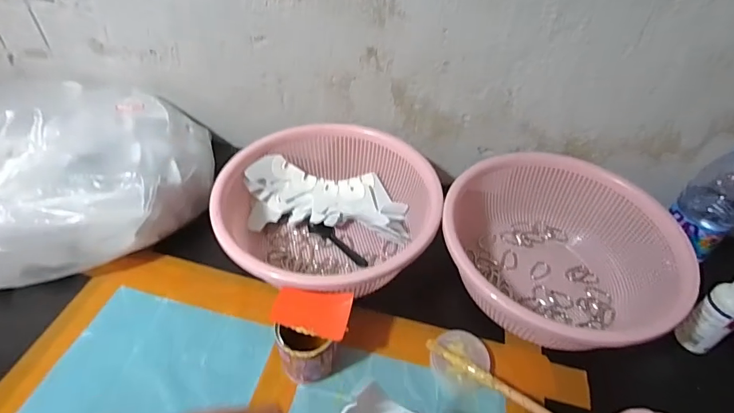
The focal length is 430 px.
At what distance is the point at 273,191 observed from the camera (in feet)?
2.016

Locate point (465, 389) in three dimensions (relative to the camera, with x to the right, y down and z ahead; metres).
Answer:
(0.106, 0.196, 0.464)

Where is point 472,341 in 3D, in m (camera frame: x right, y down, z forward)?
(0.122, 0.155, 0.496)

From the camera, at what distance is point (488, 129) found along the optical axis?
61.6 centimetres

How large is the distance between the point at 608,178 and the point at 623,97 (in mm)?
108

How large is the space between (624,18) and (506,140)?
20.5cm

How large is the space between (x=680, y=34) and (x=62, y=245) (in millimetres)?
776

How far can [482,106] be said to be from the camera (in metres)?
0.596

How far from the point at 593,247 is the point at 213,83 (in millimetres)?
620

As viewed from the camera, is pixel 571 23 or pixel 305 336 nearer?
pixel 305 336

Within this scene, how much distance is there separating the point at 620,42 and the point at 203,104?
2.020 ft

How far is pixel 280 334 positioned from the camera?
434mm

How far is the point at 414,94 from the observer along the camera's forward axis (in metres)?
0.612

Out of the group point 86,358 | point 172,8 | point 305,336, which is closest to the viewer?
point 305,336

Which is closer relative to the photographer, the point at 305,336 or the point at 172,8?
the point at 305,336

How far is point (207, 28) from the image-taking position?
62.3 centimetres

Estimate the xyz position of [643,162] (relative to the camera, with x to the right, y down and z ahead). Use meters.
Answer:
(0.390, -0.062, 0.594)

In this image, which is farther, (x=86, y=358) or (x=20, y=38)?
(x=20, y=38)

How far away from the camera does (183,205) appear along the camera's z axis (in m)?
0.581

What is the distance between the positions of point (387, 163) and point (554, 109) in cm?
24.4

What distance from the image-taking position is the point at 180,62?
0.676 meters

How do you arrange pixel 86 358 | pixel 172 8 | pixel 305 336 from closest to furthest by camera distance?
pixel 305 336, pixel 86 358, pixel 172 8

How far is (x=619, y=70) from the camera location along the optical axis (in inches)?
20.55
